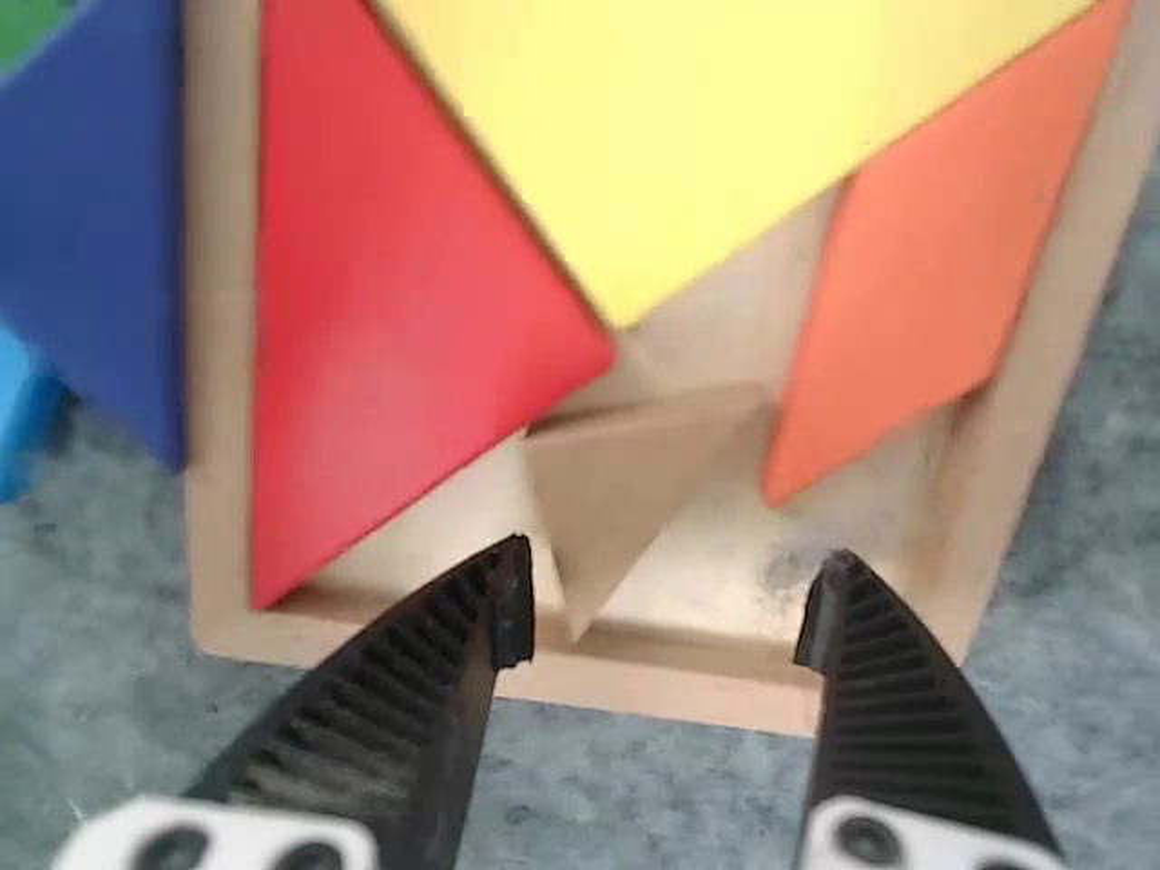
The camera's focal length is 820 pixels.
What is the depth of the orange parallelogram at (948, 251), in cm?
11.3
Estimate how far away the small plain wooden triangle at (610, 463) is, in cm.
13.0
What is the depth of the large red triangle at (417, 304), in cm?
12.5
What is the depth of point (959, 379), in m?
0.12
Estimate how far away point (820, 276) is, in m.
0.12
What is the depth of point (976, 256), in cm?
11.4
